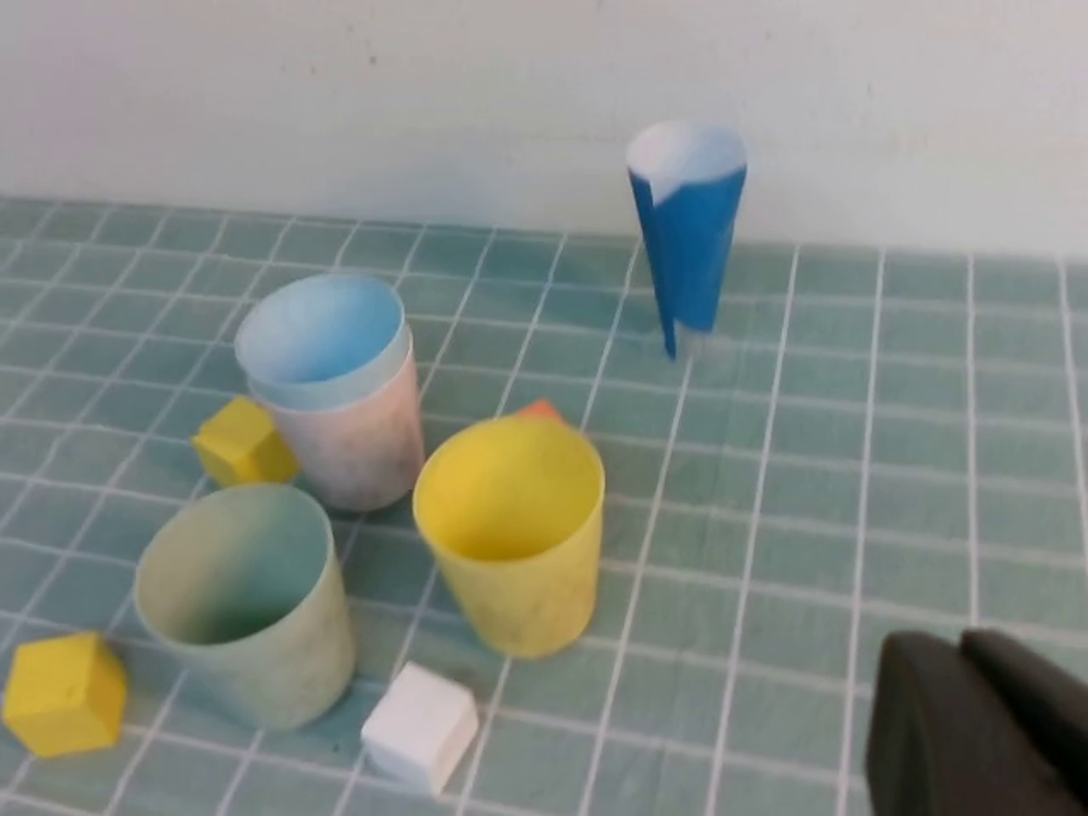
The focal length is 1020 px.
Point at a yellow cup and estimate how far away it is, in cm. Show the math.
Location: (512, 538)
Edge pixels: (474, 424), (581, 637)
Apparent size = √((581 − 474)² + (637 − 424)²) = 238 px
Physical size ≈ 11.0 cm
Distance = focal length × physical size ÷ apparent size = 1020 × 11.0 ÷ 238 = 47.1 cm
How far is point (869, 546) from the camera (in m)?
0.50
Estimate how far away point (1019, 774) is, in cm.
8.2
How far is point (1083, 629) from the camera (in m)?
0.46
